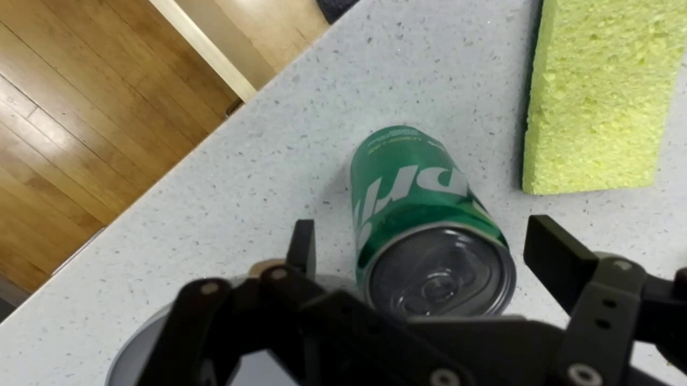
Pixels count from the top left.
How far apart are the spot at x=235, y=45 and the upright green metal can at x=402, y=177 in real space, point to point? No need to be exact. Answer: Somewhere around 21 cm.
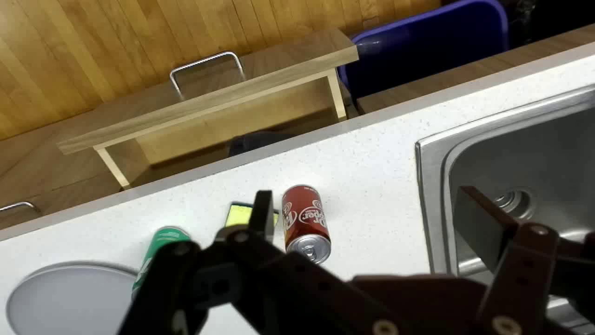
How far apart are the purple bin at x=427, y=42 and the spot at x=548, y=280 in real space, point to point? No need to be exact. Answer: Somewhere around 77 cm.
